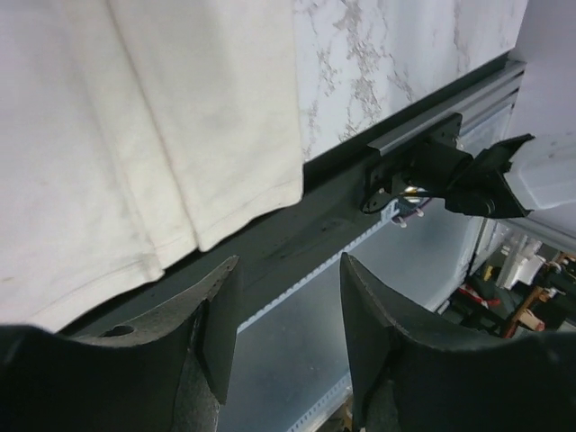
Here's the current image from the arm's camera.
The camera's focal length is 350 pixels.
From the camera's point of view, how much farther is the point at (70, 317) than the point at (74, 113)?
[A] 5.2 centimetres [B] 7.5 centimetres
[A] 5.2 centimetres
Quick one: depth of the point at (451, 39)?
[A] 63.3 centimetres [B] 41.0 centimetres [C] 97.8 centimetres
[B] 41.0 centimetres
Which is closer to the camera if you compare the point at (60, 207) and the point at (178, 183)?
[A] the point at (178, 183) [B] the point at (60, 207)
[B] the point at (60, 207)
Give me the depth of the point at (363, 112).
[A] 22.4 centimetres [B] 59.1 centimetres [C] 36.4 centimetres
[C] 36.4 centimetres
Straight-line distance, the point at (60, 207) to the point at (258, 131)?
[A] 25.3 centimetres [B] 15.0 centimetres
[B] 15.0 centimetres
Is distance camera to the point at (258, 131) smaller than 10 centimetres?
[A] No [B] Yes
[A] No
